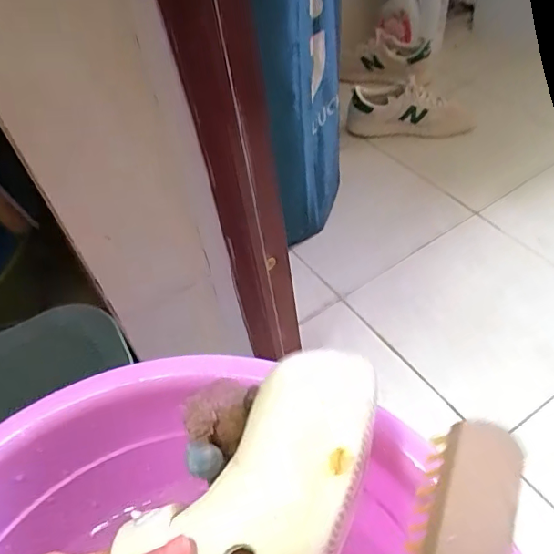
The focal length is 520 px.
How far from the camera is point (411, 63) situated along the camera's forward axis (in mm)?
1185

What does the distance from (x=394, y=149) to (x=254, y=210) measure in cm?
66.8

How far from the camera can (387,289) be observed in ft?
2.70

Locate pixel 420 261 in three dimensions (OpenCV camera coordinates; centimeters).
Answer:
(23.4, -2.5, 84.2)

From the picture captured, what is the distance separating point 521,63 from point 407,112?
0.56m

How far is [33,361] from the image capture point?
0.64 metres

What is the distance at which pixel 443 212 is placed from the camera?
0.93m

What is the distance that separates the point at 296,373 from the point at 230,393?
0.04 metres

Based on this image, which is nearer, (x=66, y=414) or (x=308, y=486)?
(x=308, y=486)

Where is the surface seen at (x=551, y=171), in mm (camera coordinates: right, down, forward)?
(532, -204, 998)

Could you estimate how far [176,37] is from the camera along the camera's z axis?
1.187 ft

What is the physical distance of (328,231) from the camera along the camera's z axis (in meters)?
0.95

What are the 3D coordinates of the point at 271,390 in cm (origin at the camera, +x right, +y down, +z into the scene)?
(-0.3, 5.8, 26.2)

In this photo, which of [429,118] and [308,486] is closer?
[308,486]

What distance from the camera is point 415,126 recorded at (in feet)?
3.48

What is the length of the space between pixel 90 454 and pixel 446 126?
0.93m

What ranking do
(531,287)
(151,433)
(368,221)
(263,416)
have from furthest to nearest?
(368,221) > (531,287) > (151,433) > (263,416)

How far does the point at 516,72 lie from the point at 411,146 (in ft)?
1.79

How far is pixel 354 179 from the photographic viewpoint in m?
1.01

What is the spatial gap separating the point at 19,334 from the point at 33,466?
28.9cm

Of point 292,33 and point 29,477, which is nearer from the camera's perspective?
point 29,477

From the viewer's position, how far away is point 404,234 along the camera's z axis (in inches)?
36.82

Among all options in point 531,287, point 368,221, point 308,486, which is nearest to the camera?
point 308,486
